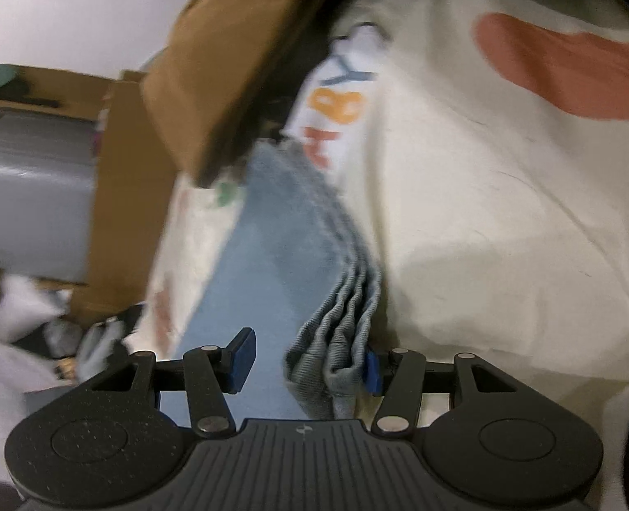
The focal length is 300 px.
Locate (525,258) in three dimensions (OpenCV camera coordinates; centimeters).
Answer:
(8.2, 0.0, 10.0)

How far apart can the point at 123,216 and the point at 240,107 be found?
2.028ft

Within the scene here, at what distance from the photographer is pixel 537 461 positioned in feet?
0.12

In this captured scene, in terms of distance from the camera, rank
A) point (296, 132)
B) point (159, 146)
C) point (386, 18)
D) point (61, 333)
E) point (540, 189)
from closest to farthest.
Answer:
point (540, 189), point (386, 18), point (296, 132), point (159, 146), point (61, 333)

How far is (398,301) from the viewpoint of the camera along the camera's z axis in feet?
0.50

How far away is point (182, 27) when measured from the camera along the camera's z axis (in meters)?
0.28

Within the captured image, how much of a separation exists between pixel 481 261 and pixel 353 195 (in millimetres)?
89

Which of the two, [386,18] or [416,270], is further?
[386,18]

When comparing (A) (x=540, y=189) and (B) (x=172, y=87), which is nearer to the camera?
(A) (x=540, y=189)

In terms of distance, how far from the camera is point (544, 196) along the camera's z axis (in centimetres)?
9.3

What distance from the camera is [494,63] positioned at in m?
0.10

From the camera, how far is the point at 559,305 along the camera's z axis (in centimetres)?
8.5

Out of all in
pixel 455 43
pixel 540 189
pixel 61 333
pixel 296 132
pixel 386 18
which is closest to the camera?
pixel 540 189

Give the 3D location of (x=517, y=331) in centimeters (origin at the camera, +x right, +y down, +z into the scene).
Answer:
(7.9, 2.9, 9.9)

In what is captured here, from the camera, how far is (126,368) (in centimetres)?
7.6

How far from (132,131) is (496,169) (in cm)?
62.0

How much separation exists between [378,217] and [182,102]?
9.40 inches

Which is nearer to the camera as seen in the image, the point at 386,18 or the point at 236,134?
the point at 386,18

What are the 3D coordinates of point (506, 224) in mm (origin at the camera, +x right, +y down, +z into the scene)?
(78, -13, 108)

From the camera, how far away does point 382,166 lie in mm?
166

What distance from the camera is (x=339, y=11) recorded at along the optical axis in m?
0.20

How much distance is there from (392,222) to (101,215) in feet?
2.52

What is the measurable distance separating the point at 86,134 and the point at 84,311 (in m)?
0.64
